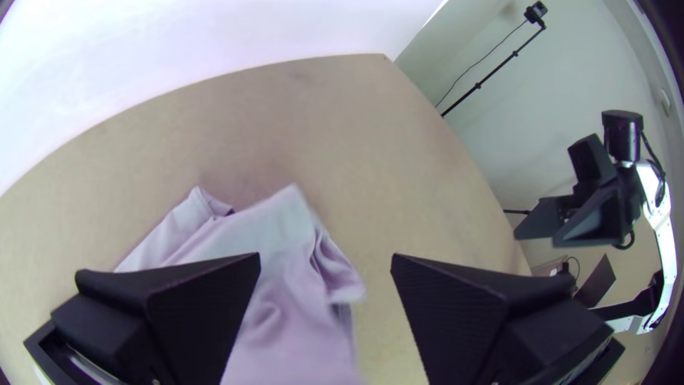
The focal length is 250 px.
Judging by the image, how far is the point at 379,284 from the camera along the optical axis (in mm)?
273

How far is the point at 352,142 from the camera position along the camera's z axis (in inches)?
13.61

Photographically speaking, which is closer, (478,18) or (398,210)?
(398,210)

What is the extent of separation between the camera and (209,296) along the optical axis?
6.6 centimetres

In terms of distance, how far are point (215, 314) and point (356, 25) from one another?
529 millimetres

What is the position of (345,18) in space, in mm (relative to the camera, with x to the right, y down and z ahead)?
(36, -332, 373)

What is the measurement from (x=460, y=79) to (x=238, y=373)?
1.697 meters

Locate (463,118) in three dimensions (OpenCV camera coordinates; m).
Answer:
(0.958, -0.539, 1.477)

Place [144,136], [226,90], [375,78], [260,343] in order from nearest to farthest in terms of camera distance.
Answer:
[260,343]
[144,136]
[226,90]
[375,78]

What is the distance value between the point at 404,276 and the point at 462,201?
0.399m

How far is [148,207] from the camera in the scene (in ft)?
0.632

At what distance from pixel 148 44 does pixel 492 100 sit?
1756 millimetres

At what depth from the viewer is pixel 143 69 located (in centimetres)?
19.8

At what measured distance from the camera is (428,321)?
0.073 m

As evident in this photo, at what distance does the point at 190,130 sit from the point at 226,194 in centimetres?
9.1

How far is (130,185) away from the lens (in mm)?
190

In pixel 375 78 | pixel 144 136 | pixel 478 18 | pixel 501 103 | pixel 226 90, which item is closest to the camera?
pixel 144 136

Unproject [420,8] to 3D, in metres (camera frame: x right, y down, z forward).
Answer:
(0.254, -0.508, 0.490)

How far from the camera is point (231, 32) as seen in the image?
0.830 ft

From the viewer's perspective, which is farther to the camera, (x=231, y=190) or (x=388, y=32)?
(x=388, y=32)

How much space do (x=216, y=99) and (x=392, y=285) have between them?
0.320 metres

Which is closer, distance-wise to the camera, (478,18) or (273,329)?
(273,329)

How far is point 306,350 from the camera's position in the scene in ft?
0.671
